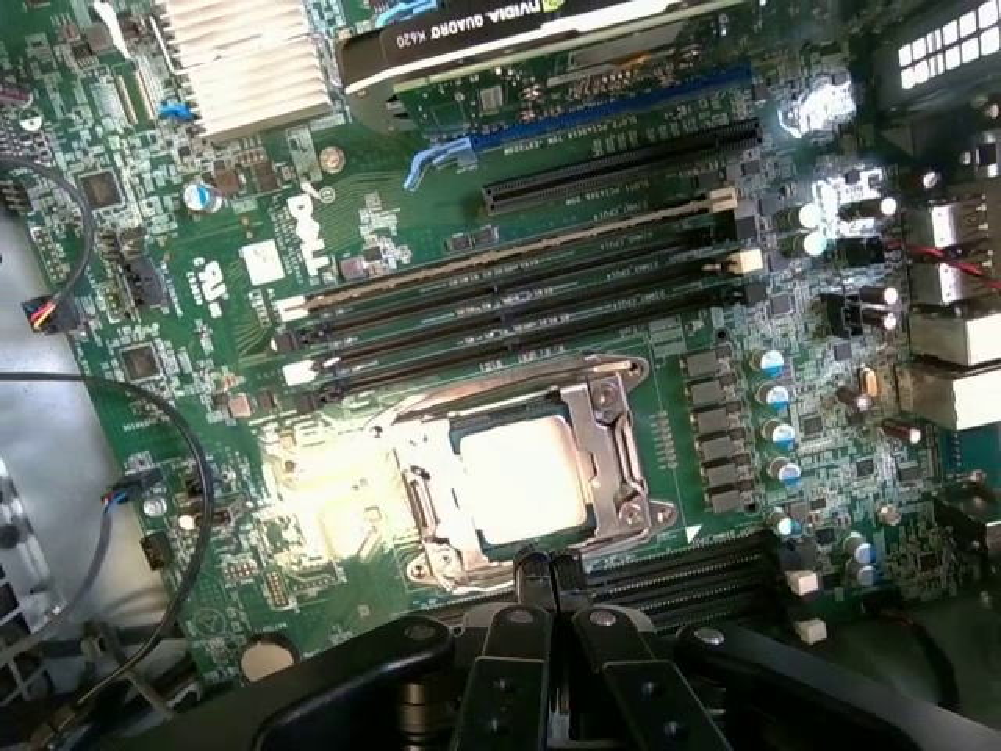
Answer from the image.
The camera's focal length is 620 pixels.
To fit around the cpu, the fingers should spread 3.9 centimetres.
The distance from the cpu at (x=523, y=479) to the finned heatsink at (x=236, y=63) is 16.1 centimetres.
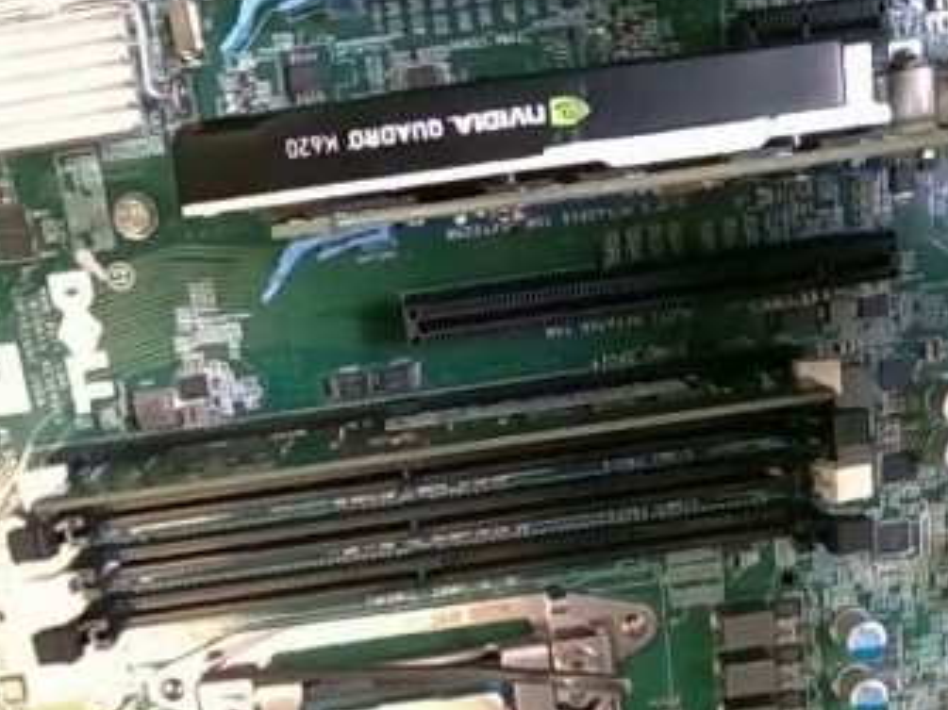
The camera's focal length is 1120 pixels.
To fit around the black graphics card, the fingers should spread 1.3 centimetres.
